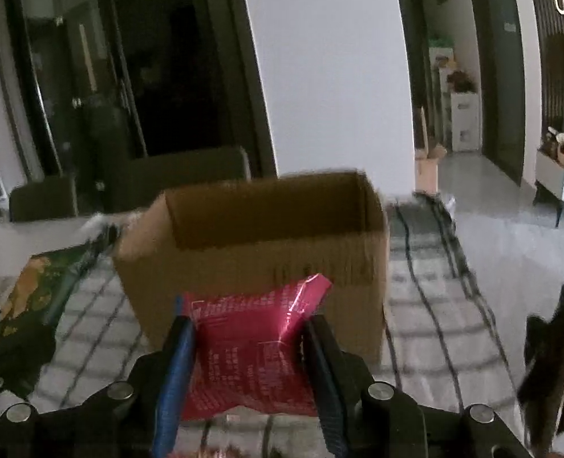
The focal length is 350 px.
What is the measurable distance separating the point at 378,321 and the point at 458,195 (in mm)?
2341

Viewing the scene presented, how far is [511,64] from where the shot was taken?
2137mm

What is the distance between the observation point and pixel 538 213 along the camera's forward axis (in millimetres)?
1887

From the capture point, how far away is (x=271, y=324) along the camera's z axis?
0.107m

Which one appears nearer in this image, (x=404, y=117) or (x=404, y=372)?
(x=404, y=372)

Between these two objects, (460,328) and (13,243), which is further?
(13,243)

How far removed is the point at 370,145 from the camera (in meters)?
1.369

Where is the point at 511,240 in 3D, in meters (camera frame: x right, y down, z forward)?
(1.292, 0.065, 1.673)

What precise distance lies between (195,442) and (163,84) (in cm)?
163.0

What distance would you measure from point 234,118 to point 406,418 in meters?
1.615

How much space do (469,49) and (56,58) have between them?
3.512m

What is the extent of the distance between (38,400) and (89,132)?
173.7 cm

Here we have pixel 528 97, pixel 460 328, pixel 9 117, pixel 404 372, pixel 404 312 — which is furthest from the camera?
pixel 528 97

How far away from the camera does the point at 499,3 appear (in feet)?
6.590

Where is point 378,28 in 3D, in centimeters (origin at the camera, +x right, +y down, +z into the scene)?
(38.4, -75.7, 114.7)

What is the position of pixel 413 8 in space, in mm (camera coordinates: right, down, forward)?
(1600, -2564, 3337)

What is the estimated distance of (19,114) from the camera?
1.580 m

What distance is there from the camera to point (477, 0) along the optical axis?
2329 mm

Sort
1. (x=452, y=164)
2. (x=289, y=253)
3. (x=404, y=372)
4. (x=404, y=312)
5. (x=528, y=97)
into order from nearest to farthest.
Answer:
(x=289, y=253) → (x=404, y=372) → (x=404, y=312) → (x=528, y=97) → (x=452, y=164)

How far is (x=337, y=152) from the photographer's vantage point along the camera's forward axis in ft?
4.597

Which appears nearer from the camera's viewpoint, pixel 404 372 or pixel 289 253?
pixel 289 253

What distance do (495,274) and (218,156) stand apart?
4.624 ft

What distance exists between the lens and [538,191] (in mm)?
1933
